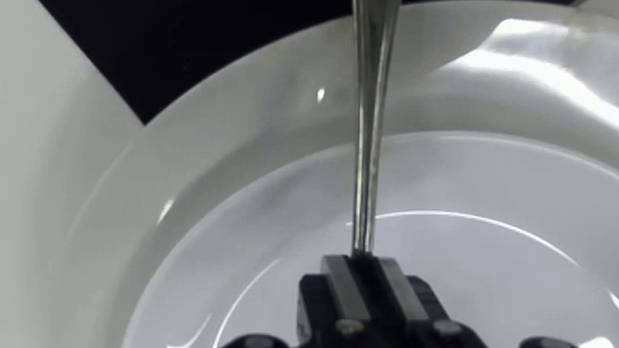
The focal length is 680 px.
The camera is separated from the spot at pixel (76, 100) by 20.2 cm.
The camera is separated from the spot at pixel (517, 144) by 17.9 cm.
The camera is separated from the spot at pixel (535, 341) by 13.0 cm.
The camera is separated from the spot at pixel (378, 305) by 14.8 cm.
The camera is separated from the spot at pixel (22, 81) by 20.1 cm.
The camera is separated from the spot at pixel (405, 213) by 19.3 cm.
